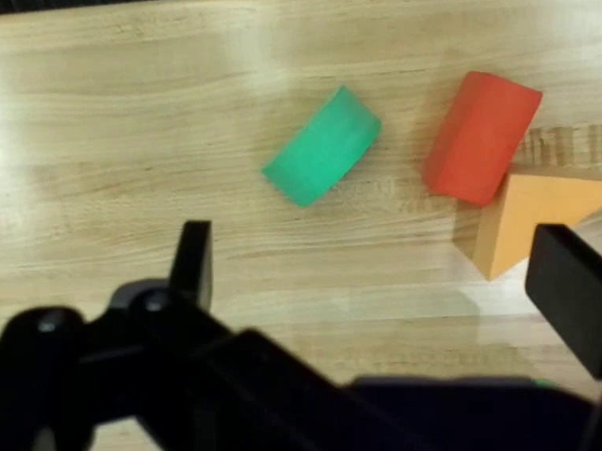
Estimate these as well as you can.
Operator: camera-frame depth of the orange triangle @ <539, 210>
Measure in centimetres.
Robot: 35.7 cm.
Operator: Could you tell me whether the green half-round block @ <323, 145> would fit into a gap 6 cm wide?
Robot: Yes.
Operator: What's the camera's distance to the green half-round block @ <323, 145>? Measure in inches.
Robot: 13.9 in.
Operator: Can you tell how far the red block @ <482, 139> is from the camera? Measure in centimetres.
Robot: 34.8 cm.
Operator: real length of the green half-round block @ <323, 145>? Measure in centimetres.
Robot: 7.7 cm.
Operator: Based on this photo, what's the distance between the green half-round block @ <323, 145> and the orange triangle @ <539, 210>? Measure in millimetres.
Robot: 139 mm.
